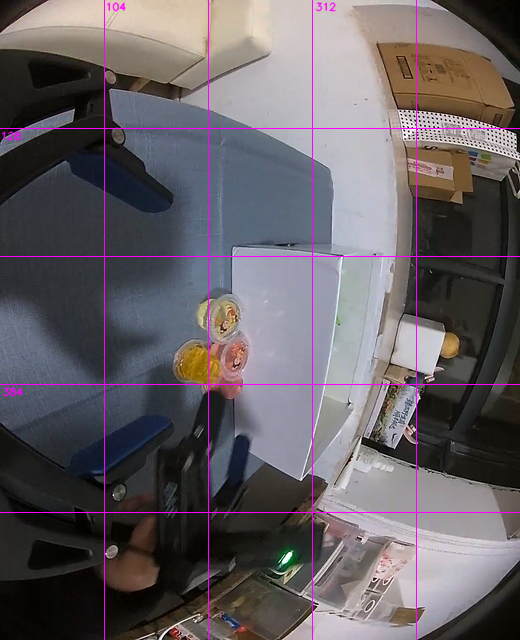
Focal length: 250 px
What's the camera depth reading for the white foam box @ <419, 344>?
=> Approx. 26.4 inches
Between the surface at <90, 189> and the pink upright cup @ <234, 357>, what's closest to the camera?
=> The surface at <90, 189>
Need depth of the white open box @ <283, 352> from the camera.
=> Approx. 9.3 inches
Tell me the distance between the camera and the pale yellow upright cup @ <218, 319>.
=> Approx. 8.6 inches
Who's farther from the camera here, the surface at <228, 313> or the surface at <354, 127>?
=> The surface at <354, 127>
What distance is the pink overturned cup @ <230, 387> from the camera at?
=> Approx. 10.2 inches
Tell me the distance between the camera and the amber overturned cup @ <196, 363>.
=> Approx. 8.9 inches
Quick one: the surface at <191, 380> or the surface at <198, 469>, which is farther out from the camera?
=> The surface at <191, 380>
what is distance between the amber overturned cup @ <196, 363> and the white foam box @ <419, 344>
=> Approx. 30.6 inches
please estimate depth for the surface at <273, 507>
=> Approx. 25.2 inches
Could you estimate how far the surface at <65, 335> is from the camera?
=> Approx. 5.6 inches
